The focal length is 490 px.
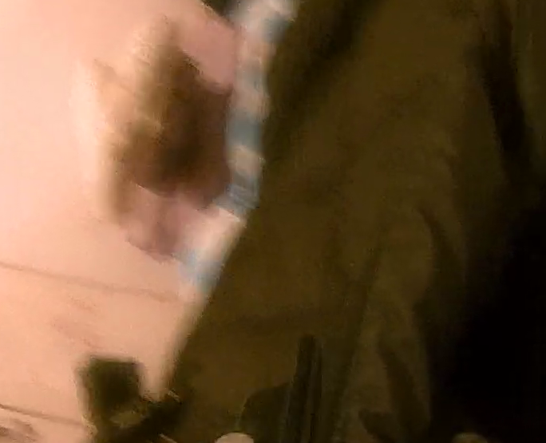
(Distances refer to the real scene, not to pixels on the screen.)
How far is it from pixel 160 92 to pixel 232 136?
0.481 ft

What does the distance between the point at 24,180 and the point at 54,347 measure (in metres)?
0.373

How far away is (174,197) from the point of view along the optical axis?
80.5cm

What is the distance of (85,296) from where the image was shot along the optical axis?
3.355ft

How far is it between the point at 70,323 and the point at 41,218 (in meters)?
0.239

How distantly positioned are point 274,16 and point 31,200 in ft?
2.152

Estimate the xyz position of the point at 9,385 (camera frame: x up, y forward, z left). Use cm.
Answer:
(-35.3, 94.1, 60.0)

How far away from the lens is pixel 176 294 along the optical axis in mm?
1071

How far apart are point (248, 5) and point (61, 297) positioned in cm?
72.6

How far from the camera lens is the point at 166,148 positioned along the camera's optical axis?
764 millimetres

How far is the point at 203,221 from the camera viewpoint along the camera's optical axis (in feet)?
2.673

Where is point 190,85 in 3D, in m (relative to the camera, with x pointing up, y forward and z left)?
(0.227, 0.802, 0.143)

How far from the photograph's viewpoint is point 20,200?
1.010 meters

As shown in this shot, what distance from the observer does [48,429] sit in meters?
0.936

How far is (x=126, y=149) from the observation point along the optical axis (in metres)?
0.776

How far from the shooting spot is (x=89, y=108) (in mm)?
830

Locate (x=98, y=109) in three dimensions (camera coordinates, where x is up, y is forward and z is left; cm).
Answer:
(19.4, 81.3, 31.1)
